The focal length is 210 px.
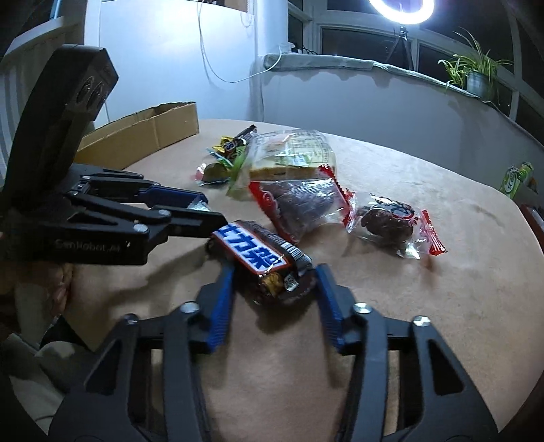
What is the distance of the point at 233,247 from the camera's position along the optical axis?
113mm

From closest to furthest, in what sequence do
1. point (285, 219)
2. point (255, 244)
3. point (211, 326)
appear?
point (211, 326), point (255, 244), point (285, 219)

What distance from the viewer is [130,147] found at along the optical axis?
25.7cm

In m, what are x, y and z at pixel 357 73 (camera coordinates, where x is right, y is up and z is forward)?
(0.292, 0.493, 0.560)

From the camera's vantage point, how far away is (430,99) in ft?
1.566

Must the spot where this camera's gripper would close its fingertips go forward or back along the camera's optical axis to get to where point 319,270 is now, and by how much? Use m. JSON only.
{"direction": "back", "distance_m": 0.021}

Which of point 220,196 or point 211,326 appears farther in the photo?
point 220,196

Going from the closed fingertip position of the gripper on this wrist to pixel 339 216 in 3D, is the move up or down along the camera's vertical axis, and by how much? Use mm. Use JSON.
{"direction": "up", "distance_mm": 36}

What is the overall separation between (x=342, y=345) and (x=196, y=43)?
705 millimetres

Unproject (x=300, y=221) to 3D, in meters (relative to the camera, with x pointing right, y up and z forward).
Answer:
(0.018, -0.003, 0.136)

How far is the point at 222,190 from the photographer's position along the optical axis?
8.03 inches

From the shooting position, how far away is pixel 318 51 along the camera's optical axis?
1109 mm

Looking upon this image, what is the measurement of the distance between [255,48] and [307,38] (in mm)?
735

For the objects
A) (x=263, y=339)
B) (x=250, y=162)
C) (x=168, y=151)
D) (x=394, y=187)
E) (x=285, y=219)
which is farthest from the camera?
(x=168, y=151)

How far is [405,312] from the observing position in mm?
99

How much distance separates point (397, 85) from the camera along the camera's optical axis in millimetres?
515

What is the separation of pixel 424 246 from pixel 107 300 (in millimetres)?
227

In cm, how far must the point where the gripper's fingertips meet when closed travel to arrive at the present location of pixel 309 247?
3.3

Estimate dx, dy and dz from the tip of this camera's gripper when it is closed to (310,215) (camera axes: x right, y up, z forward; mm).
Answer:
(24, 37, 8)

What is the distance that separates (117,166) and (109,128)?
0.571 feet

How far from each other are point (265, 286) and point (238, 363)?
0.141 feet

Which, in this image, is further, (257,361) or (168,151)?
(168,151)

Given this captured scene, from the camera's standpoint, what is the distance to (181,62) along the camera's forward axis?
1.386ft

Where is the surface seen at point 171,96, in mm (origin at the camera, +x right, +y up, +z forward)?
(-274, 325, 452)

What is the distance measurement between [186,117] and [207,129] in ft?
0.207

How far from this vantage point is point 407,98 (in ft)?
1.711

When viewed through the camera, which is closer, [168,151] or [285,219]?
[285,219]
